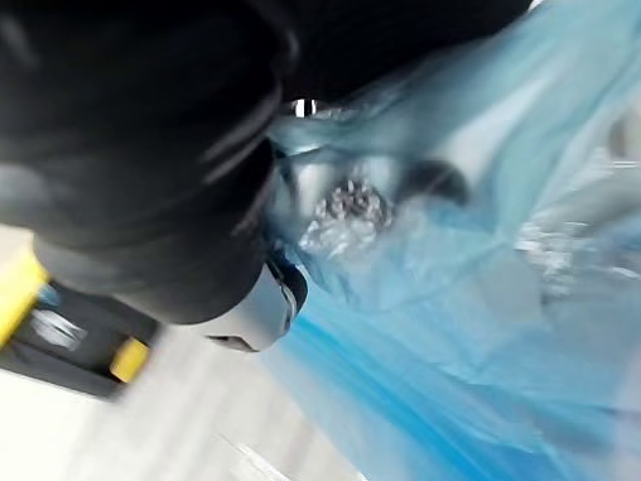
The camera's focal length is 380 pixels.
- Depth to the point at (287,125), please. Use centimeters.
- About 8.7 centimeters.
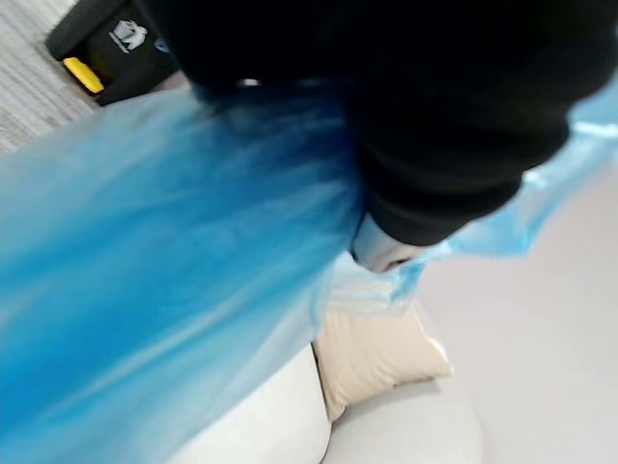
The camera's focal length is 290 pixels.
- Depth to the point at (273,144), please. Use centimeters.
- About 8.6 centimeters.
